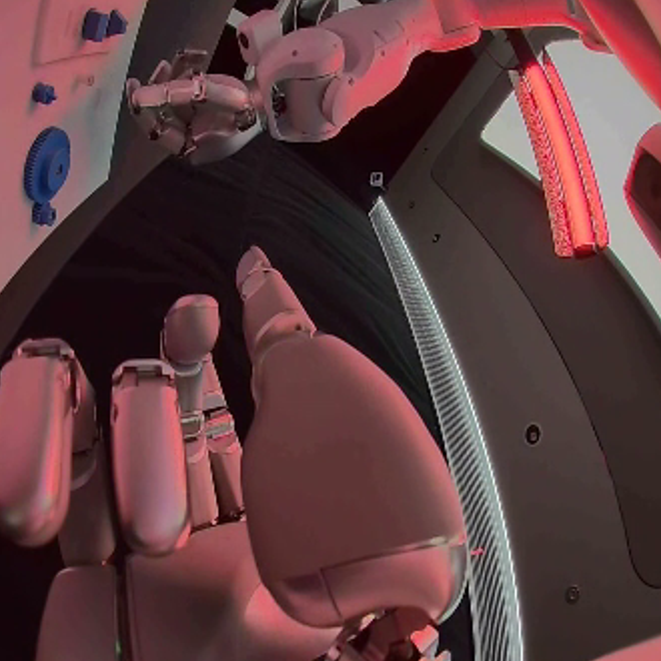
Q: Which has the larger distance to the camera, the surface at (455, 401) or the surface at (99, 189)?
A: the surface at (455, 401)
Q: Can you tell me whether the surface at (55, 147) or the surface at (415, 125) is closer to the camera?
A: the surface at (55, 147)
Q: How far apart are the surface at (359, 327) and the surface at (55, 147) in real space, point to point? Use m.
A: around 1.52 meters
Q: Find the depth of the surface at (359, 327). Use m.
A: around 1.60 meters
